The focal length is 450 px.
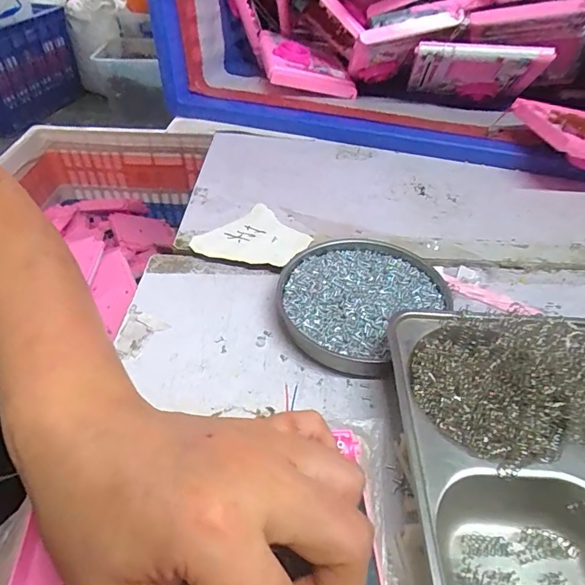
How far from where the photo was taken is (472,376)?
284 millimetres

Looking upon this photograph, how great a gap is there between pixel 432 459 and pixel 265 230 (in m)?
0.273

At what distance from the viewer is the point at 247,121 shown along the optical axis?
0.629 meters

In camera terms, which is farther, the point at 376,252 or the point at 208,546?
the point at 376,252

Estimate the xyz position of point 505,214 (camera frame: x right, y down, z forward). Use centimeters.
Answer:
(22.6, -8.3, 47.8)

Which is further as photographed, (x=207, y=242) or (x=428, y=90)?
(x=428, y=90)

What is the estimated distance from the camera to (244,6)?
0.685 m

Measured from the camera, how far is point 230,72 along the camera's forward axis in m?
0.731

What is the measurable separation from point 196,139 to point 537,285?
3.128 ft

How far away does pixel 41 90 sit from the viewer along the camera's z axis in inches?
87.96

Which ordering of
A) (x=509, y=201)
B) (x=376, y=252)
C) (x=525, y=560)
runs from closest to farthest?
(x=525, y=560) < (x=376, y=252) < (x=509, y=201)

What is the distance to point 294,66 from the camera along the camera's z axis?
2.148 feet

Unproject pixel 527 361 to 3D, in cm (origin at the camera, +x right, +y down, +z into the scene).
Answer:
(14.6, 4.3, 28.1)

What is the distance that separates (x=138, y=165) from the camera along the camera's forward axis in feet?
4.117

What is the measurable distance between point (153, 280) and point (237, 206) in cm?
13.1

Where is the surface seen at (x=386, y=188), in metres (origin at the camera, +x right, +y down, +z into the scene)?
(0.108, -0.118, 0.514)

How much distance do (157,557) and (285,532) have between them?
1.65 inches

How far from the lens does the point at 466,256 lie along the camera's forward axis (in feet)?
1.400

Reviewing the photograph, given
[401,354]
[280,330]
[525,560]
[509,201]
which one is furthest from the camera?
[509,201]

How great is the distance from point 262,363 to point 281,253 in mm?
119

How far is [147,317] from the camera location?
1.215 feet

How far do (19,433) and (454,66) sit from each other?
0.627 metres

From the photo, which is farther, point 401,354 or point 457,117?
point 457,117
